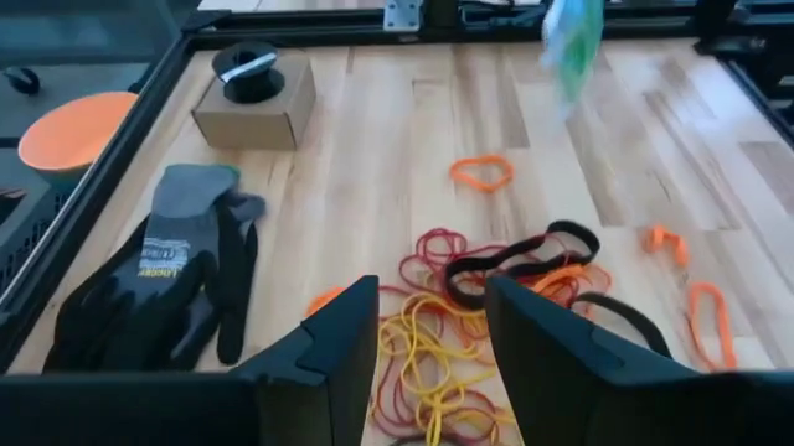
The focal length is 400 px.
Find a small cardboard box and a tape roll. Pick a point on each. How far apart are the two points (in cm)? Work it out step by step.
Small cardboard box: pixel (266, 124), depth ≈ 42.4 cm
Tape roll: pixel (246, 73), depth ≈ 40.0 cm
Offset in the image plane ≈ 4.7 cm
Depth offset = 42.4 - 40.0 = 2.4 cm
Distance = sqrt(offset in the image plane^2 + depth offset^2) = sqrt(4.7^2 + 2.4^2) = 5.3 cm
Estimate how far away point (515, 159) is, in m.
0.429
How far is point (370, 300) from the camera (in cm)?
8.7
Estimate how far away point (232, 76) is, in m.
0.398
